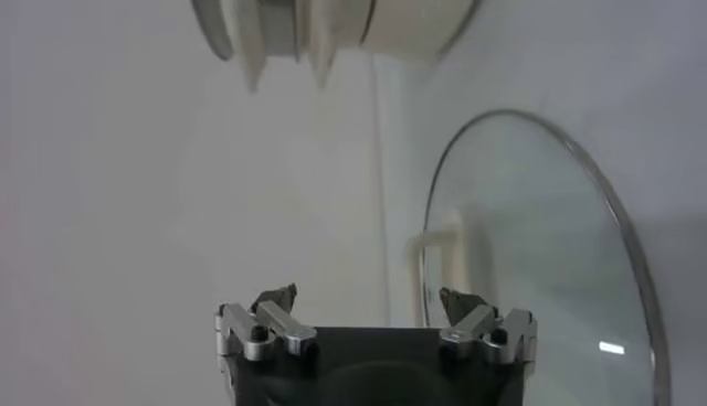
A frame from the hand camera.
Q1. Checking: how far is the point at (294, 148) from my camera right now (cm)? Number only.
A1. 66.0

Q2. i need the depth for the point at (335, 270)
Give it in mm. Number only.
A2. 636

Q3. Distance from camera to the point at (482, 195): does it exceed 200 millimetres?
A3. Yes.

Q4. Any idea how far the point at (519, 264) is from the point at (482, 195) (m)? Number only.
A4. 0.070

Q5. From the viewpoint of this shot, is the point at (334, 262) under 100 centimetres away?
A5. Yes.

